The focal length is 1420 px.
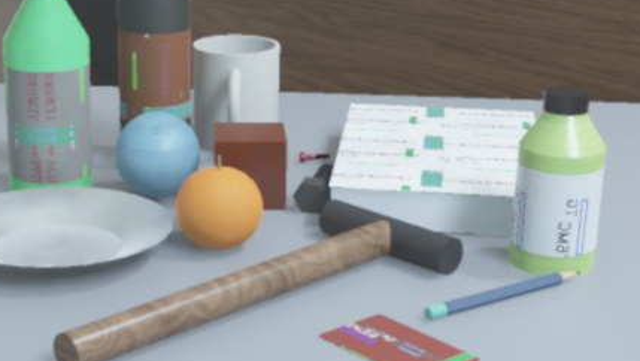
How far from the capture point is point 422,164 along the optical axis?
1.105 m

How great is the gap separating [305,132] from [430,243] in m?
0.350

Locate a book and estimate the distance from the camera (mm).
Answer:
(431, 166), 1102 mm

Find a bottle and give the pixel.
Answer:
(558, 187)

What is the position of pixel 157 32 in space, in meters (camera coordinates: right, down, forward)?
(-0.130, -0.119, 1.136)

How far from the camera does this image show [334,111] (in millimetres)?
1365

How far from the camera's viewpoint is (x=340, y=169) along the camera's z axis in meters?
1.089

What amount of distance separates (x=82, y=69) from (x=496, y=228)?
333 millimetres

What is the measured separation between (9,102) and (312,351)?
14.37 inches

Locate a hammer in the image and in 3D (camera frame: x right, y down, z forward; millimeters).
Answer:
[260,284], at (-38, 66, 899)

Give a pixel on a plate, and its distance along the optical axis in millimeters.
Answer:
(55, 230), 1022 millimeters

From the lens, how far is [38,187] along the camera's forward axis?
3.567 ft

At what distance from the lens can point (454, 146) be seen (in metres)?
1.153

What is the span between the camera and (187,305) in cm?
85.6

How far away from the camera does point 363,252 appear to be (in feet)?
3.176

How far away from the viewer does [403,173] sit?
1.083 m

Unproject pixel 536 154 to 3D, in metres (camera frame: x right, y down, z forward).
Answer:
(0.143, -0.017, 0.958)

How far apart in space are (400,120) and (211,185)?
289mm
